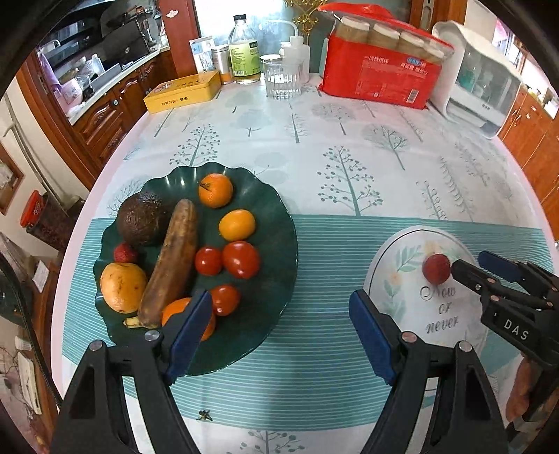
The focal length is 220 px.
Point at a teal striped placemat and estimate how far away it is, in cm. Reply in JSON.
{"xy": [309, 377], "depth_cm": 16.3}
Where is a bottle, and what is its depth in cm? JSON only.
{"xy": [251, 70], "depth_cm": 40.7}
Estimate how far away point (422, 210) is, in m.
0.243
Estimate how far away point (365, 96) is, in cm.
37.6
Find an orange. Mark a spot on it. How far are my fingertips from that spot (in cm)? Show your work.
Where the fingertips would meet: at (277, 292), depth ≈ 13.1 cm
Orange: at (216, 188), depth ≈ 22.2 cm
Ahead = object depth - fingertip depth = 22.2 - 13.1 = 9.1 cm
Right of the fingertips ≈ -6.7 cm
Down from the fingertips ≈ -8.7 cm
Total distance = √(ahead² + right² + down²) = √(9.1² + (-6.7)² + (-8.7)²) = 14.3 cm
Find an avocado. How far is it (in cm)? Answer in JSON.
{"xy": [142, 218], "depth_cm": 18.2}
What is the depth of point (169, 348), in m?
0.066
